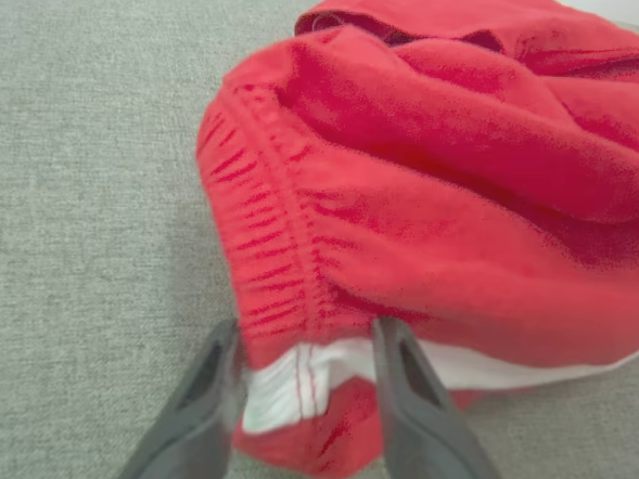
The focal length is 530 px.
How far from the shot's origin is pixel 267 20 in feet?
0.934

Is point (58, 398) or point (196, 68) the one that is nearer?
point (58, 398)

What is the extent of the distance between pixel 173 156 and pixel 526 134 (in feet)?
0.373

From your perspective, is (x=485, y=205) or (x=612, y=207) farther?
(x=612, y=207)

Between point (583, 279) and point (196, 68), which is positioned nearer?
point (583, 279)

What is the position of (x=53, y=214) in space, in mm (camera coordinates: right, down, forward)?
(-80, -8, 158)

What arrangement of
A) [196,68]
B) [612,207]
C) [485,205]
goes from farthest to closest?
[196,68] > [612,207] > [485,205]

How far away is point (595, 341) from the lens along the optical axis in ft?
0.501

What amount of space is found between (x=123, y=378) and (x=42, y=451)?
25mm

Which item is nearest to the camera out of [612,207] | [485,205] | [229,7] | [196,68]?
[485,205]

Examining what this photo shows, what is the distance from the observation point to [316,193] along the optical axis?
120 millimetres

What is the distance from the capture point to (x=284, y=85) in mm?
137

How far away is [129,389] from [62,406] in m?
0.016

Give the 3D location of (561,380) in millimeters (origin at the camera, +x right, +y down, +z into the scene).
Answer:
(78, 45, 165)

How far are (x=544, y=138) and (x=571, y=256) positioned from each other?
0.123ft

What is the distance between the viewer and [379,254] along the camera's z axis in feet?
0.388

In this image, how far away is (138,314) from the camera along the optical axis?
0.468 feet

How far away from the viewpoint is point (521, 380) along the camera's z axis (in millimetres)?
154

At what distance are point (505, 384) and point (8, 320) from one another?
0.140m

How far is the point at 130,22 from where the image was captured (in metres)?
0.249

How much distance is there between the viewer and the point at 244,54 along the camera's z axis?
0.247 meters

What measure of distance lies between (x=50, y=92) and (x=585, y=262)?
192mm

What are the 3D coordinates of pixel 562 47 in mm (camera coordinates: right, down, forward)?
(87, -68, 200)
